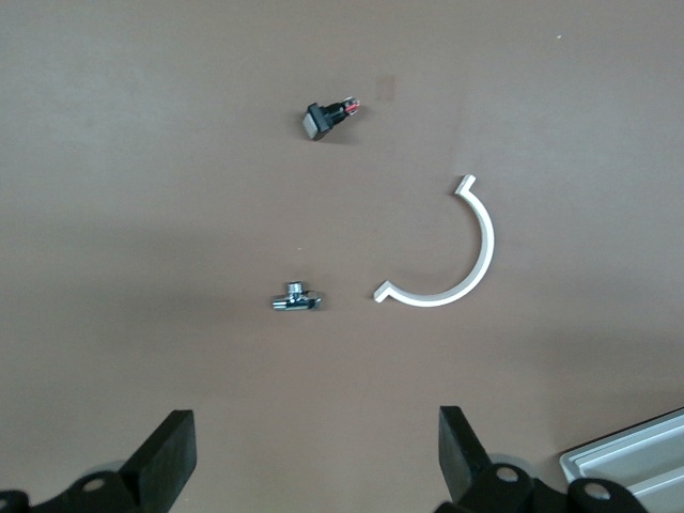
the white curved strip located at [388, 289] range from camera ... 52.9 cm
Euclidean distance to the small dark component located at [319, 122] from fingertips ... 36.7 cm
left/right shift for the white curved strip located at [388, 289] ... Right 6.5 cm
